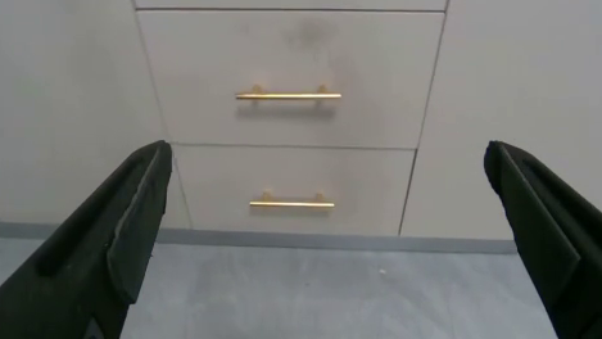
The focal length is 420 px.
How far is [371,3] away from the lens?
20.17 inches

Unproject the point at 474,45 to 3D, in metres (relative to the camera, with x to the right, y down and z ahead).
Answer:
(0.226, -0.162, 0.544)

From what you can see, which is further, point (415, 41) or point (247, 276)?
point (247, 276)

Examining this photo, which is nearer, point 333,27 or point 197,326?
point 333,27

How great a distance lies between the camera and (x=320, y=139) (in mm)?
648

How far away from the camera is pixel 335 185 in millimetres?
709

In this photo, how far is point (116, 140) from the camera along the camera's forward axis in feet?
2.208

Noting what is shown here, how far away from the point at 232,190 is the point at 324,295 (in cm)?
27.7

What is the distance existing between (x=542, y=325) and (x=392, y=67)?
57.8 centimetres

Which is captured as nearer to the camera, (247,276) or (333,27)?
(333,27)

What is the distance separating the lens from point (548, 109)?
1.982 feet

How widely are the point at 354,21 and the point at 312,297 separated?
1.707ft

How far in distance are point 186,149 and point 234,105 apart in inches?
4.75

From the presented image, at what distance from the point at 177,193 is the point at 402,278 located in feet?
1.537

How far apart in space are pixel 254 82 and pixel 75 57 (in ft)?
0.830

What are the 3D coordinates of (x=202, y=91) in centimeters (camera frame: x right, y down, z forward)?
(-14.3, -11.2, 60.3)

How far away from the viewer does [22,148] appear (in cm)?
69.4

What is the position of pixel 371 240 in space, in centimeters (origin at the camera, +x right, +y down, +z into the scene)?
(14.6, 14.8, 87.3)

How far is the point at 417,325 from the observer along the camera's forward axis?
776 millimetres

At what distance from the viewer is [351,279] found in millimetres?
840

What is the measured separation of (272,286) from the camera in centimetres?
82.6
